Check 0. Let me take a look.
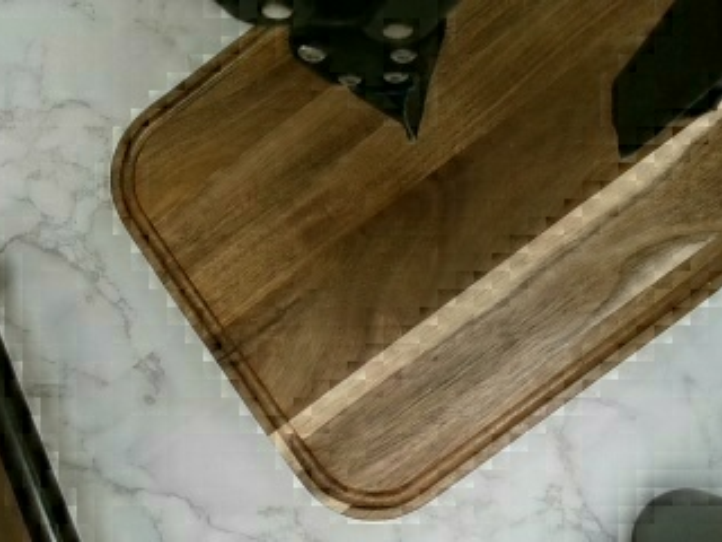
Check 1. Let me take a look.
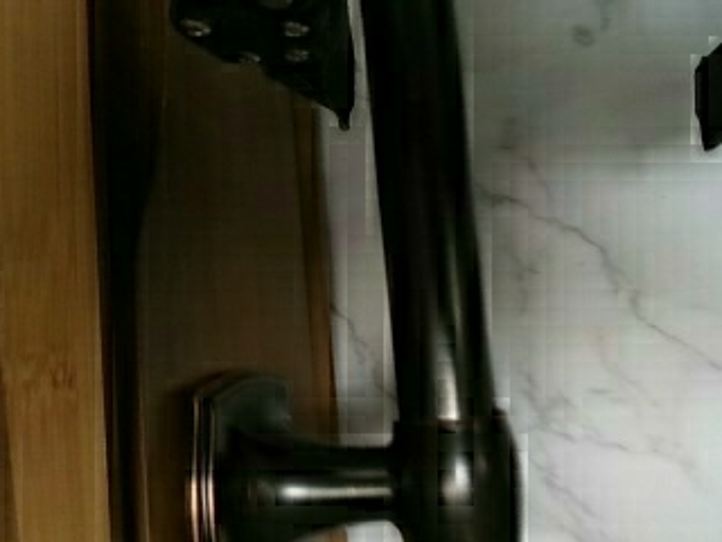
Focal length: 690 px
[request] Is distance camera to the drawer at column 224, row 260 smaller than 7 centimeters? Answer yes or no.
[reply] no
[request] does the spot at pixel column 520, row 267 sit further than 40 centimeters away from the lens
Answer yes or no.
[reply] no
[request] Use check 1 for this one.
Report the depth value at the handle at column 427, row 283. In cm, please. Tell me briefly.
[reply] Maybe 14.6 centimeters.
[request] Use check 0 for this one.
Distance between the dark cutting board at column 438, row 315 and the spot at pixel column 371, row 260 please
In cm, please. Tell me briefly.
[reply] Around 5.4 centimeters, point to point.
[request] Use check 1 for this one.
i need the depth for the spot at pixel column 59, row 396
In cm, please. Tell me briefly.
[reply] Maybe 11.4 centimeters.
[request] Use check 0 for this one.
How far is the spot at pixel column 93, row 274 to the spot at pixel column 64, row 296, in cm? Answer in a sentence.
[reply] My estimate is 2.5 centimeters.
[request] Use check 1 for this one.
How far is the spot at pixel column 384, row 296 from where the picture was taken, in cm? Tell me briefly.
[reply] 23.3 centimeters.
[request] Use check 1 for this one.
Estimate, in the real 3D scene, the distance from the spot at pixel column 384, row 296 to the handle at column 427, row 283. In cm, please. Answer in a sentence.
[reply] I get 8.6 centimeters.
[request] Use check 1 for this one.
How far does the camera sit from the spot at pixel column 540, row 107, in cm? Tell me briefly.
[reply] Around 22.5 centimeters.
